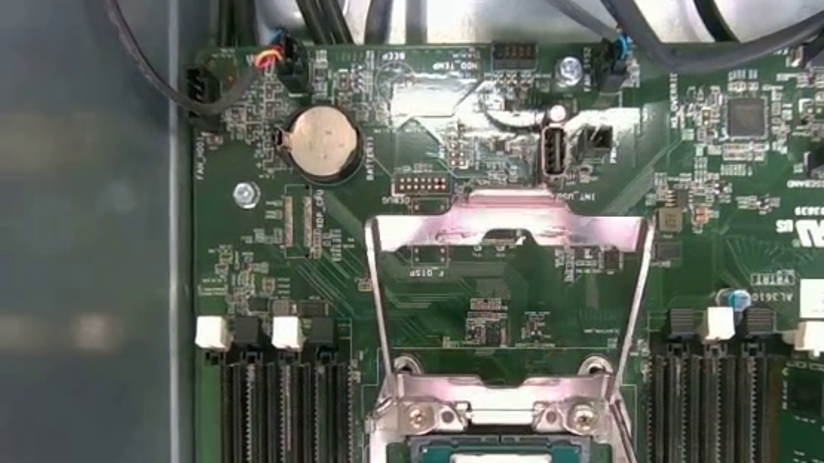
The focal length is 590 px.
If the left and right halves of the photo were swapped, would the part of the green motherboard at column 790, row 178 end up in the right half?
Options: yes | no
no
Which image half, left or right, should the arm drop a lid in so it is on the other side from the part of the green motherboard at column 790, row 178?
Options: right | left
left
